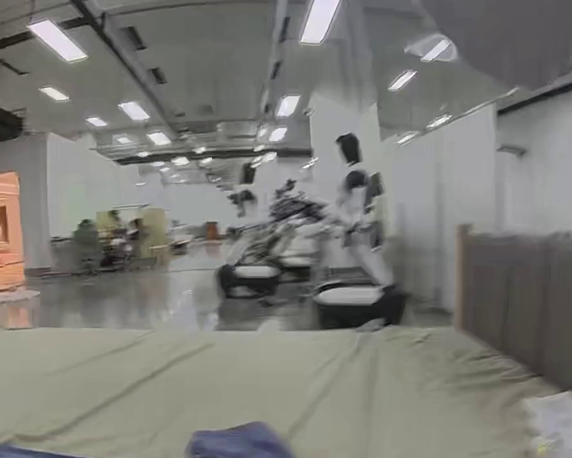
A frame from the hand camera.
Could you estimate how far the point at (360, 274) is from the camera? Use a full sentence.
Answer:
The camera is separated from the point at (360, 274) by 117.4 inches.
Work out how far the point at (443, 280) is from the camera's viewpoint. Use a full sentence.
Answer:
Measured from the camera, the point at (443, 280) is 130.2 inches away.
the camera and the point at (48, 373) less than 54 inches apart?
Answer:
yes
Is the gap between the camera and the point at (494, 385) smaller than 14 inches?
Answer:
no
